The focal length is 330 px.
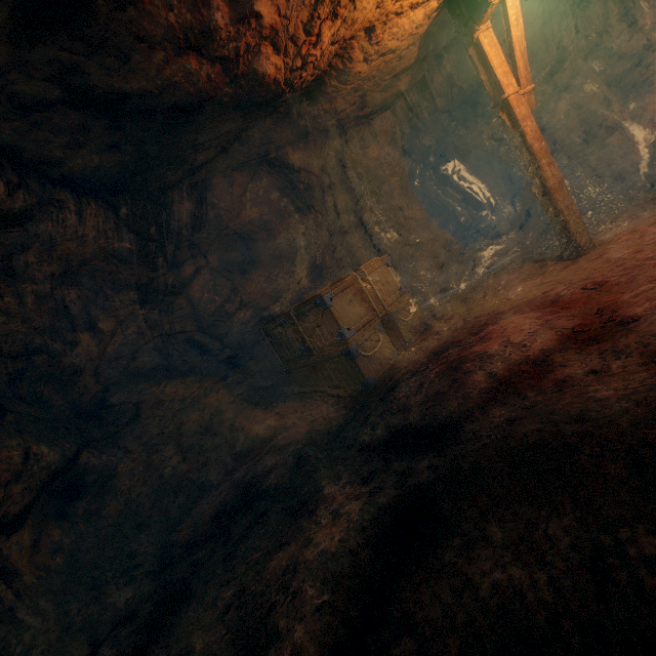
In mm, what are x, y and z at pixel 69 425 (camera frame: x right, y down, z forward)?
(-3930, 1486, 4980)

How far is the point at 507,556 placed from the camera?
1768 mm

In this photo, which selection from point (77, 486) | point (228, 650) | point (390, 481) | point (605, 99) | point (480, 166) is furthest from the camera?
point (480, 166)

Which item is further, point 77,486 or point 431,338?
point 431,338

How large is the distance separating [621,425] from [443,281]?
25.0ft

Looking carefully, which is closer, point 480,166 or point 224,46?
point 224,46

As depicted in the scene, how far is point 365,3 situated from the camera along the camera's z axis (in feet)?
13.3

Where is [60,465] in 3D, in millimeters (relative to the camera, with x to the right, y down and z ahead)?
(-3339, 1724, 4102)

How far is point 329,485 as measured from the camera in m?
3.33

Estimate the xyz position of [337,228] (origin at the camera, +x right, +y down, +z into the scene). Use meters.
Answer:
(0.30, -3.04, 9.98)

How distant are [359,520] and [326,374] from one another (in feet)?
11.1

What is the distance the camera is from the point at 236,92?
427 centimetres

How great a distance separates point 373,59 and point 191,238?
514 cm

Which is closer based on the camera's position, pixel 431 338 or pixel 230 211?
pixel 431 338

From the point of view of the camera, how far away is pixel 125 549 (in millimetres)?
4102

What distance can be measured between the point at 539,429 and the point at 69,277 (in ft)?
23.4

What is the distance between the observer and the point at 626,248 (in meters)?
4.66

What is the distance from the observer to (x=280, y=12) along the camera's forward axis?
366 centimetres

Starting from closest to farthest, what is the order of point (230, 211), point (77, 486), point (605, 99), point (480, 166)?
point (77, 486) → point (230, 211) → point (605, 99) → point (480, 166)

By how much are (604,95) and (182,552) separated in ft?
47.1

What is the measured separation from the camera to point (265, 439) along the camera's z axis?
558cm

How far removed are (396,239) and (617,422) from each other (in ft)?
26.8

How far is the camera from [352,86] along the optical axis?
603cm
